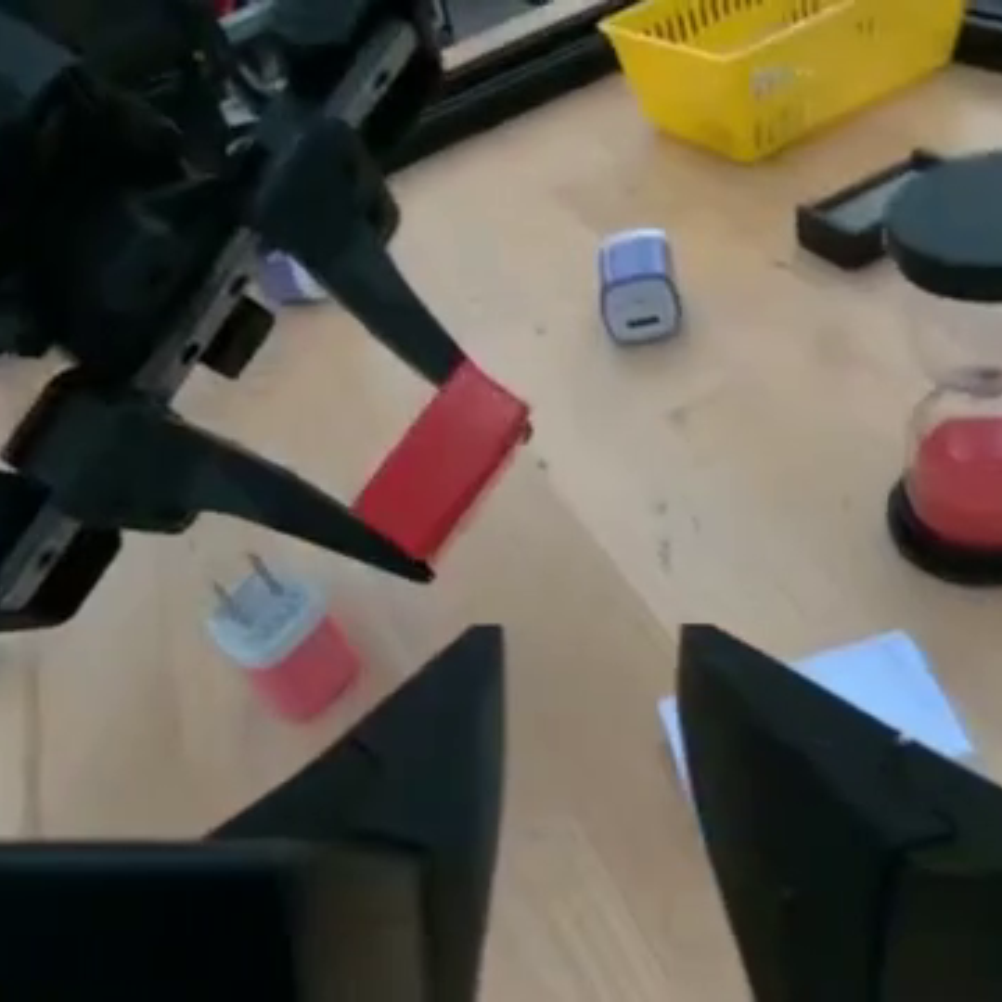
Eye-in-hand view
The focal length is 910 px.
To correct an aim that landed on the red-sand hourglass when the small bluish adapter at (635,288) was the target, which way in the image should it move, right or left?
1: right 2: left
=> 2
A person facing toward the camera: which side of the red-sand hourglass is the red plug adapter at (285,647) on for them, right or left?
1: left 2: right
=> 2
From the camera's view, is the claim 'the red plug adapter at (285,647) is not left of the small bluish adapter at (635,288)' mistaken?
1: no 2: yes
=> 2
Scanning this photo from top to bottom, which of the small bluish adapter at (635,288) or the white block at (894,683) do you reach last?
1: the white block 2: the small bluish adapter
=> 1
In a depth visualization where nearer surfaces are drawn brighter, which would appear darker, the red-sand hourglass or the small bluish adapter at (635,288)?
1: the red-sand hourglass 2: the small bluish adapter
=> 2
In top-left-origin pixel coordinates, would checking whether the y of the white block at (894,683) exceeds the y of the red-sand hourglass return true?
1: no 2: yes
=> 2
